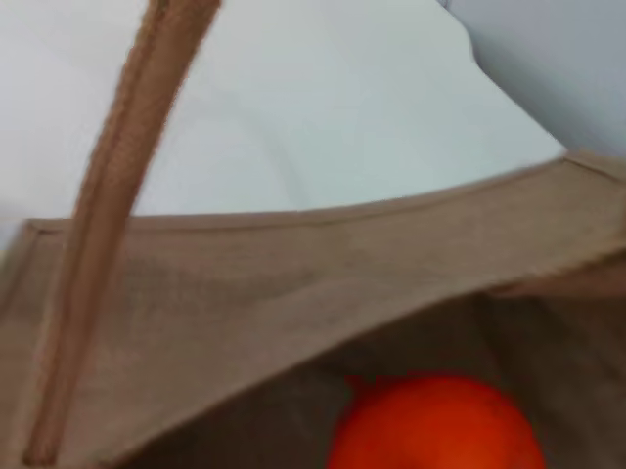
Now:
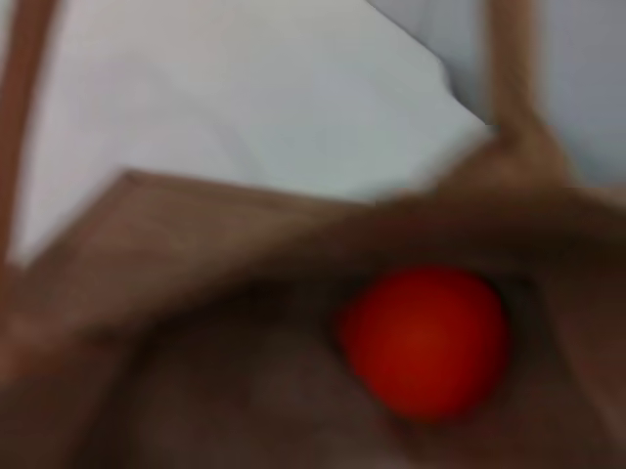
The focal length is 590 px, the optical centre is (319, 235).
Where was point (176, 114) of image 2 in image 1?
[202, 69]
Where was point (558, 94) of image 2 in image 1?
[587, 76]
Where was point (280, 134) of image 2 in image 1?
[307, 96]
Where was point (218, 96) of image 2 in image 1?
[244, 52]
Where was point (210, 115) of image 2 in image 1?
[237, 72]
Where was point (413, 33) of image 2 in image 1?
out of view
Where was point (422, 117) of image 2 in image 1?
[448, 89]
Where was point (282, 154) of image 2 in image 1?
[309, 118]
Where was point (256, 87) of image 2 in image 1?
[283, 45]
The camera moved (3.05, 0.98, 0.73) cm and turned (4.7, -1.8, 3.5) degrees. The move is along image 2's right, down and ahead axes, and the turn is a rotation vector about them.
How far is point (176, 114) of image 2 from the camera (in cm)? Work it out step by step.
Match in image 1: (202, 69)
Lens distortion: small
With the camera's turn undone = (202, 69) rotated by (-4.7, 1.8, -3.5) degrees = (215, 128)
Shift in x = 215 − 176 = 39 px
Pixels from centre = 215 − 319 = -104 px
Depth = (focal length × move right − pixels from centre × move ahead) ÷ shift = (590 × 3.05 − (-104) × 0.73) ÷ 39 = (1799.5 − (-75.92)) ÷ 39 = 1875.42 ÷ 39 = 48.1 cm
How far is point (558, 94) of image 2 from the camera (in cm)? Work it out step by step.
Match in image 1: (587, 76)
Lens distortion: small
With the camera's turn undone = (587, 76) rotated by (-4.7, 1.8, -3.5) degrees = (595, 109)
Shift in x = 595 − 558 = 37 px
Pixels from centre = 595 − 319 = 276 px
Depth = (focal length × move right − pixels from centre × move ahead) ÷ shift = (590 × 3.05 − 276 × 0.73) ÷ 37 = (1799.5 − 201.48) ÷ 37 = 1598.02 ÷ 37 = 43.2 cm
